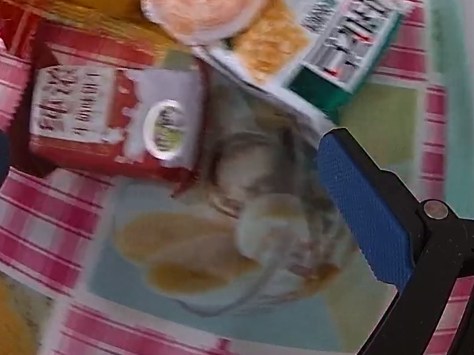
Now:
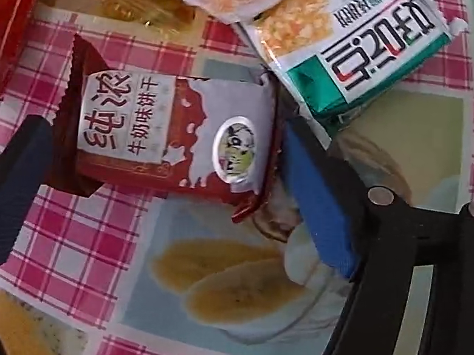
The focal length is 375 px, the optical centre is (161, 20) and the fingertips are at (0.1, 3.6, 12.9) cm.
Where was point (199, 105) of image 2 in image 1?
[133, 91]
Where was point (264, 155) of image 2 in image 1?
[193, 133]
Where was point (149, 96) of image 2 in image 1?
[91, 85]
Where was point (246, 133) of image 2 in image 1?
[176, 115]
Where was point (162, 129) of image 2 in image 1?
[102, 113]
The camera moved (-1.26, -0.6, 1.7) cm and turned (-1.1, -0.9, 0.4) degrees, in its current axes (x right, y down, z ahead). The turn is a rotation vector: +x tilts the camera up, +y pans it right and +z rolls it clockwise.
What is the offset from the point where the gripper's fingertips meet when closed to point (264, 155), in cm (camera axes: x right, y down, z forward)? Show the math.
Same point in image 1: (193, 133)
Lens distortion: too large to triangulate
Depth ≈ 10.9 cm
Right of the camera ≈ 3.2 cm
Down from the camera ≈ 4.2 cm
Offset = (right, down, depth) − fingertips = (3.2, 4.2, 10.9) − (0.1, 3.6, 12.9) = (3.1, 0.6, -2.0) cm
Would the fingertips close on that exact spot? maybe
